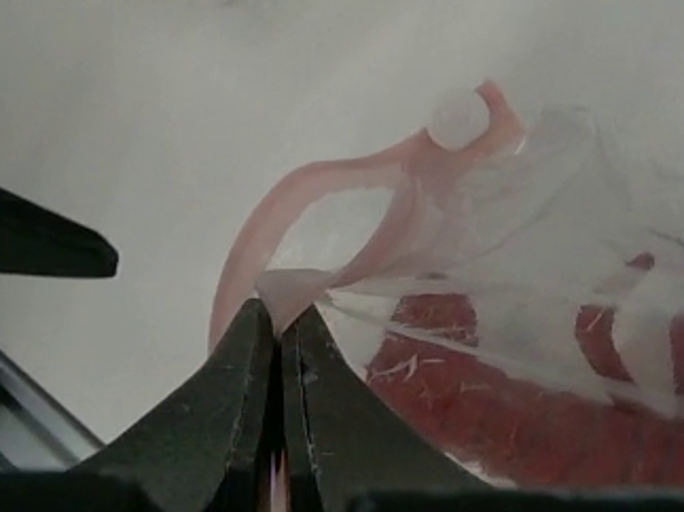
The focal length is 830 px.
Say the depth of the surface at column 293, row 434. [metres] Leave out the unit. 0.089
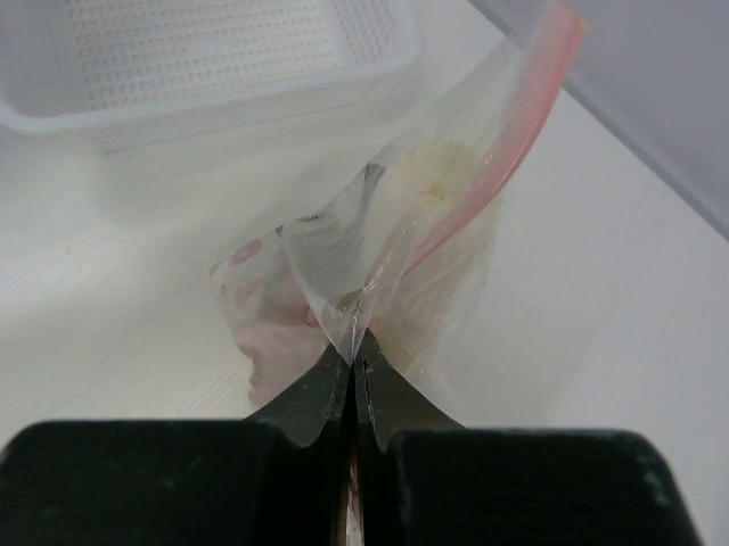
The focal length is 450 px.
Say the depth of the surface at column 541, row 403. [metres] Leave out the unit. 0.447
